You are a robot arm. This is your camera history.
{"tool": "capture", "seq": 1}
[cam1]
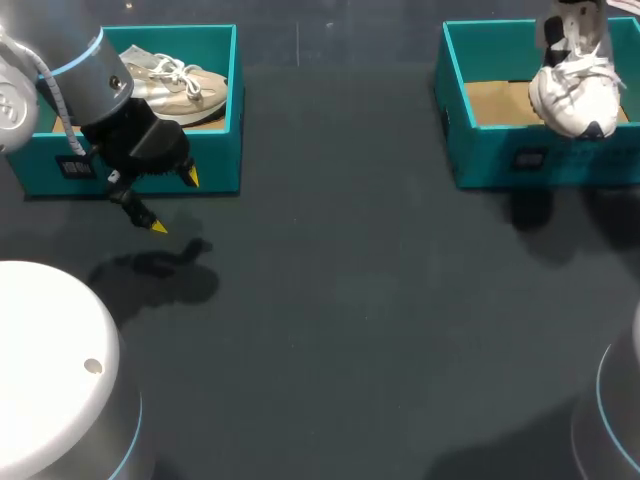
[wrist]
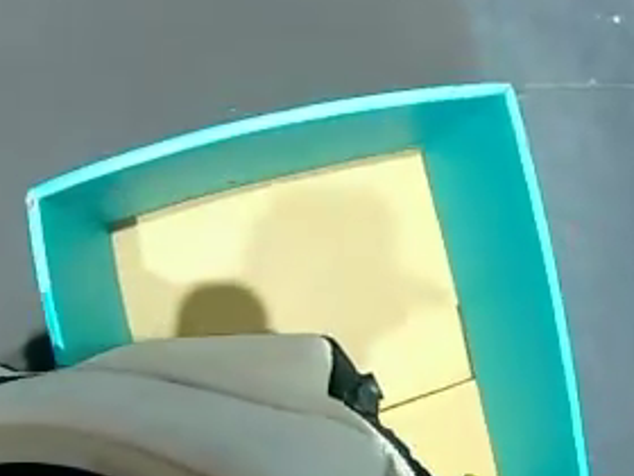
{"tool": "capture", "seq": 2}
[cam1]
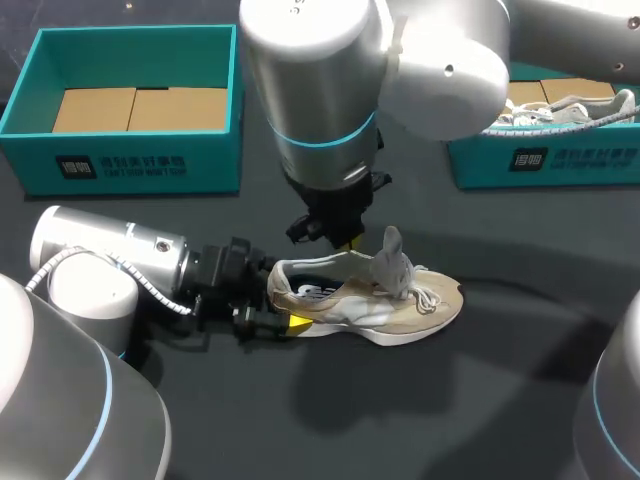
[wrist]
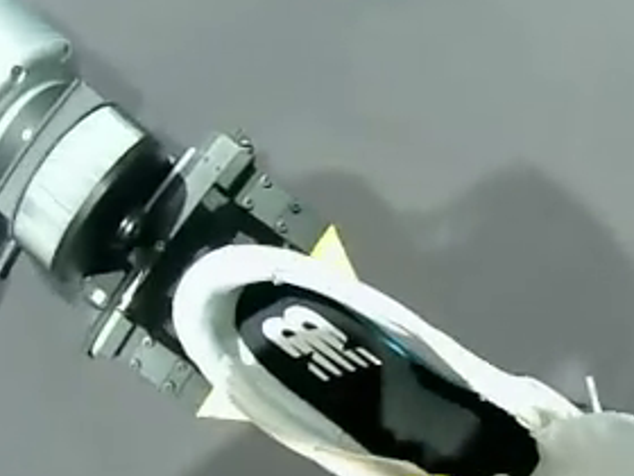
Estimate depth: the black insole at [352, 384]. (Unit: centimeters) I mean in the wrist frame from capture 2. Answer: 24.3
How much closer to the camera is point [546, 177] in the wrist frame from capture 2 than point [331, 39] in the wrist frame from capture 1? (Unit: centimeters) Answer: 11.5
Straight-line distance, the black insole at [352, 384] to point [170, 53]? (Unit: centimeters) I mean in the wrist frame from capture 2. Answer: 26.5
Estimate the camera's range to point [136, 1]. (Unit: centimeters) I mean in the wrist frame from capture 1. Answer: 39.7
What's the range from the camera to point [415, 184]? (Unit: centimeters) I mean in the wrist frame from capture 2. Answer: 30.3
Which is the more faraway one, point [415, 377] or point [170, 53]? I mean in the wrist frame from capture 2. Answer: point [170, 53]
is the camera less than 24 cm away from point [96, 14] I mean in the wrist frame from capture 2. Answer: no
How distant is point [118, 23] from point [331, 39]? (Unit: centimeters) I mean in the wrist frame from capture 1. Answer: 20.1
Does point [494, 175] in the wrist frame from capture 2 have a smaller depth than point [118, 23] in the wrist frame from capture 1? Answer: yes
